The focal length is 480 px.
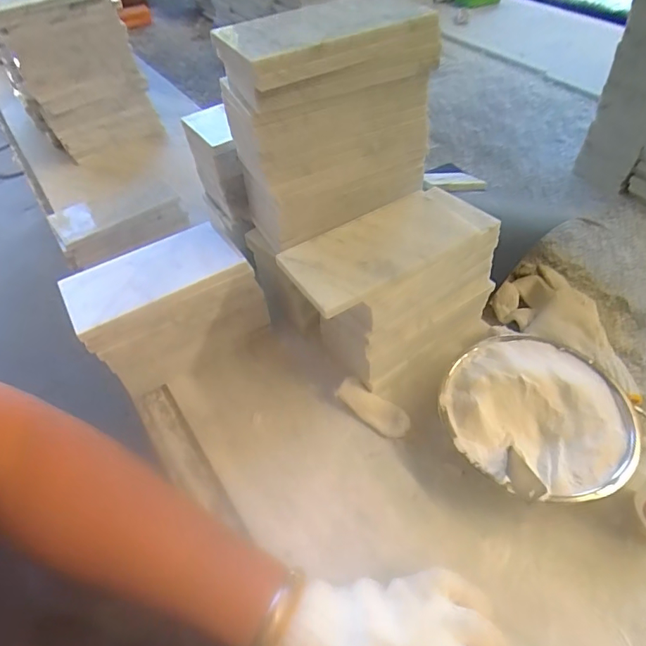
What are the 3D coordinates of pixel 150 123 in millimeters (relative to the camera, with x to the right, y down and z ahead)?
(-267, -309, 741)

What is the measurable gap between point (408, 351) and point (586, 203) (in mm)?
372

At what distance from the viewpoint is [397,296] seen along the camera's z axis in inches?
14.86

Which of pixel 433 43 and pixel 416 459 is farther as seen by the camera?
pixel 416 459

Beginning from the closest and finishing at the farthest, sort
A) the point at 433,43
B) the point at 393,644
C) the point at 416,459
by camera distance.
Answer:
the point at 393,644, the point at 433,43, the point at 416,459

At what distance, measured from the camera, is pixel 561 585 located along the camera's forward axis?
338 mm

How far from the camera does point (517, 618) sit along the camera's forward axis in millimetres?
326

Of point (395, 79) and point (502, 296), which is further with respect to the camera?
point (502, 296)

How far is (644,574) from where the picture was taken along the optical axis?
33.9 centimetres

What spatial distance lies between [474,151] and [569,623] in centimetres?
62.2

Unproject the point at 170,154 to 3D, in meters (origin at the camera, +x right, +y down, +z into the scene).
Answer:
(-0.236, -0.262, 0.741)

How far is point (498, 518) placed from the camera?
37.0cm

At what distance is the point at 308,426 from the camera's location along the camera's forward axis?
429mm

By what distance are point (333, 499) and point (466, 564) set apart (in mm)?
109

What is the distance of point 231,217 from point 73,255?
0.22 metres

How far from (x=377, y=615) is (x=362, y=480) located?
4.56 inches

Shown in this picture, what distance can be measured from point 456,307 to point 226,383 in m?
0.24

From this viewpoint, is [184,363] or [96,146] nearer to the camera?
[184,363]

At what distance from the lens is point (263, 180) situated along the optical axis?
391 millimetres

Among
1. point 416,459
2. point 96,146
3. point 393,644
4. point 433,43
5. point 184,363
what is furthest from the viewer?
point 96,146

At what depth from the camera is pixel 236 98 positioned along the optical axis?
37.1 centimetres

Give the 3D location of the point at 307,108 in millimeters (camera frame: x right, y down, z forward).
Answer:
(-12, -161, 360)

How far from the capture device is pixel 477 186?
61.0 cm
